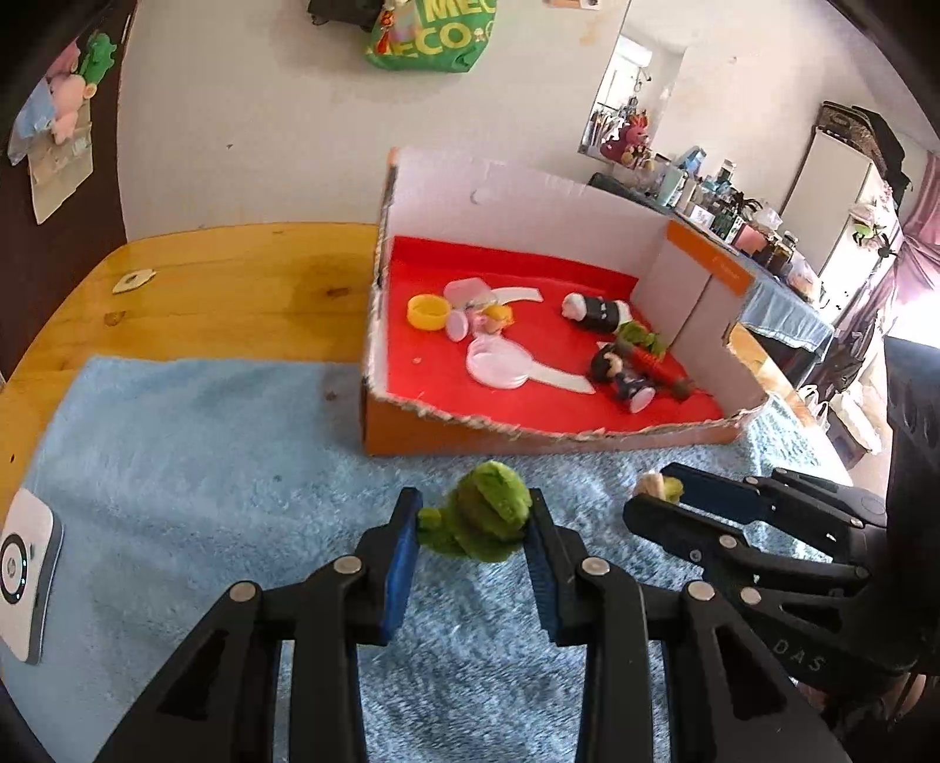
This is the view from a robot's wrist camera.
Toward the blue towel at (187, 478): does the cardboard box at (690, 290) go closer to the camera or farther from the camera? Closer.
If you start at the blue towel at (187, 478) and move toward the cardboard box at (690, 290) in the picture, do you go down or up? Up.
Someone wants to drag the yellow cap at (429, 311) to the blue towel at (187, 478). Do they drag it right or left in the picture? Left.
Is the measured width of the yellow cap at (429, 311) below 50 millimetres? Yes.
